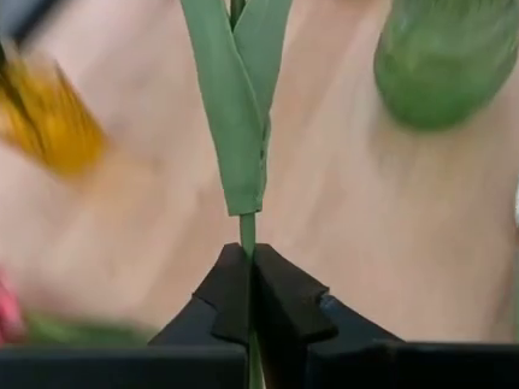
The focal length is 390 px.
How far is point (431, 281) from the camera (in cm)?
22.5
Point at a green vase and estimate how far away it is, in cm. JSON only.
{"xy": [449, 42], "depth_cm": 20.0}
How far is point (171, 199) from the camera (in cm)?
29.7
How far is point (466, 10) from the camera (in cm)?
19.0
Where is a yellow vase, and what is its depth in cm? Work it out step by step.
Position in the image: (34, 115)
Opposite edges: (6, 80), (82, 170)
Apparent size = √((82 - 6)² + (170 - 80)²) = 118 px
Actual size ≈ 9.4 cm
Depth = focal length × actual size / apparent size = 390 × 9.4 / 118 = 31.1 cm
